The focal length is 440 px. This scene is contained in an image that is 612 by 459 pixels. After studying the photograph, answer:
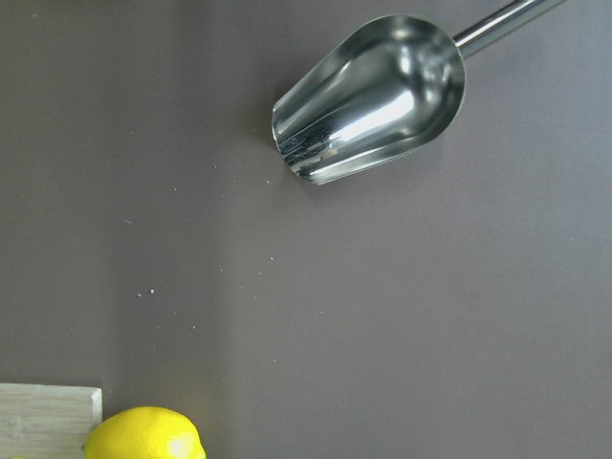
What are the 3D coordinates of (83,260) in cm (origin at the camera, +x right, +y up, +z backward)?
(-18.4, -2.7, -36.3)

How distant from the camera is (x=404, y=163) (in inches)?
14.29

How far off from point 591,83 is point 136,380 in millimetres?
451

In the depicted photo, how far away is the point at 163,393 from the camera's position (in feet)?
1.232

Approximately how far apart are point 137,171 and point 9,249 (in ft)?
0.405

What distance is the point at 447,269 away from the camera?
37.3cm

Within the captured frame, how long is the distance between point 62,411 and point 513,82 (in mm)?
461

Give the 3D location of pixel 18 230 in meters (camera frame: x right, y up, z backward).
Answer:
(-0.235, -0.002, -0.359)

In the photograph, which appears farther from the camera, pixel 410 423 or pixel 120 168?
pixel 410 423

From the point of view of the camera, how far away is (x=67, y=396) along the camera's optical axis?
0.369 metres

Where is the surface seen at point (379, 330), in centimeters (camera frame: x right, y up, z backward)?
(6.1, -8.7, -37.6)

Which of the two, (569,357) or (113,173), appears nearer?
(113,173)

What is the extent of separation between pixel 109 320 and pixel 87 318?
0.060 ft

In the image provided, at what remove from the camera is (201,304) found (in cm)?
37.0

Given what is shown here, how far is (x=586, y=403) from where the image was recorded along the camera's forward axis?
1.266 feet

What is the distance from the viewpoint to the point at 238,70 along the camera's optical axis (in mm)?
353

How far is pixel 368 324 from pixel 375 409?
7.6 cm

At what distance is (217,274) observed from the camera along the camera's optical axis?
36.8 centimetres

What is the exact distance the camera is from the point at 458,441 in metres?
0.386

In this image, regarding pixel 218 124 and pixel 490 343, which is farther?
pixel 490 343

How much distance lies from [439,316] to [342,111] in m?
0.189
